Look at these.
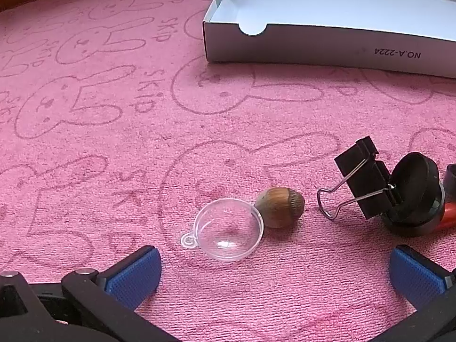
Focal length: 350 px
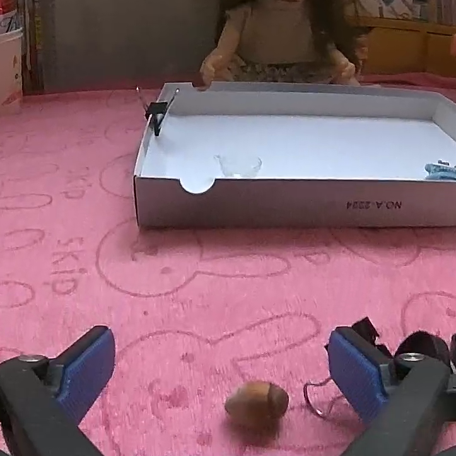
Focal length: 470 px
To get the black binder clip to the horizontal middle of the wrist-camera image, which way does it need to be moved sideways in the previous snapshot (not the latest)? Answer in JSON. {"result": "left"}
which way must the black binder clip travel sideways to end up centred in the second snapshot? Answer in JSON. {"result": "right"}
